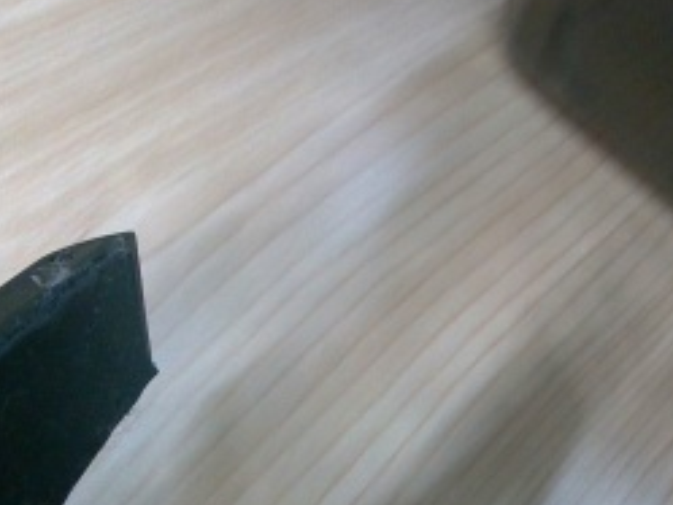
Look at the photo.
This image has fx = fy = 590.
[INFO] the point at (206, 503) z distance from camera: 4.4 inches
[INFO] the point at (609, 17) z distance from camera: 6.6 inches
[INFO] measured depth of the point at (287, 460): 4.5 inches
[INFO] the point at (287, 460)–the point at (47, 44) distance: 4.8 inches
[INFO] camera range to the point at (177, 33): 6.3 inches
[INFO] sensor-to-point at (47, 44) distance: 6.2 inches
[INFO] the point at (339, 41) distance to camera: 6.3 inches
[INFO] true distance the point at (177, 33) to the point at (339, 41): 1.7 inches
